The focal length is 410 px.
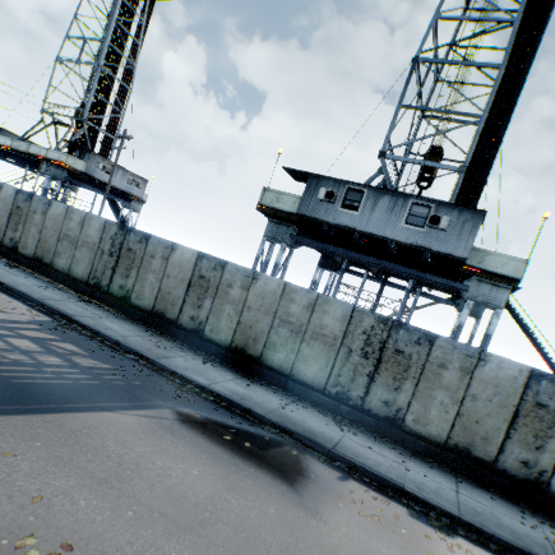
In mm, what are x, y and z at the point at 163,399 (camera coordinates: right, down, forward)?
(-2727, 2970, 9463)

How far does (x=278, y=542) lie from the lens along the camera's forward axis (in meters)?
5.70

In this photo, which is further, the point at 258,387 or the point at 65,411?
the point at 258,387

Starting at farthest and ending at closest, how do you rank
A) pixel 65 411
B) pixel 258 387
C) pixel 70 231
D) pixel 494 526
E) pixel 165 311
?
1. pixel 70 231
2. pixel 165 311
3. pixel 258 387
4. pixel 494 526
5. pixel 65 411

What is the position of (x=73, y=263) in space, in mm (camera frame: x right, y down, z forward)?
(-8905, -540, 17456)

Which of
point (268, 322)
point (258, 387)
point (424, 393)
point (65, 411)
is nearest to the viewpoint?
point (65, 411)

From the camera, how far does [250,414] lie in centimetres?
1035

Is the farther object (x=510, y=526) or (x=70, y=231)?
(x=70, y=231)

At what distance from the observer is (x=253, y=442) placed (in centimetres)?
888

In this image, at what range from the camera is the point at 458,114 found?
19688mm

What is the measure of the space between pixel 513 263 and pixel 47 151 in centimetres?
3226

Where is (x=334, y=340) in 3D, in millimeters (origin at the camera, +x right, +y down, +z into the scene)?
(1794, 2032, 12861)

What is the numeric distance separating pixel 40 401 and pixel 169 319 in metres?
7.99

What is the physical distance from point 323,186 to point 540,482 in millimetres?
12426

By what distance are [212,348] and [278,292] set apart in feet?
10.4

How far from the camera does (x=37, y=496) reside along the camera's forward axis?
4872 mm

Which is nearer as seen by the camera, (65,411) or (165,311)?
(65,411)

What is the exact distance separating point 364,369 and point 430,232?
6.31 m

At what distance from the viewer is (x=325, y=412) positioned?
40.6ft

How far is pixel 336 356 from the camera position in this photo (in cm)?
1278

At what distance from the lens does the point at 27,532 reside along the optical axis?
428 cm

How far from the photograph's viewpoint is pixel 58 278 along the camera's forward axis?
57.9 ft

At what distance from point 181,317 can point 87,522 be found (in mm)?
10493
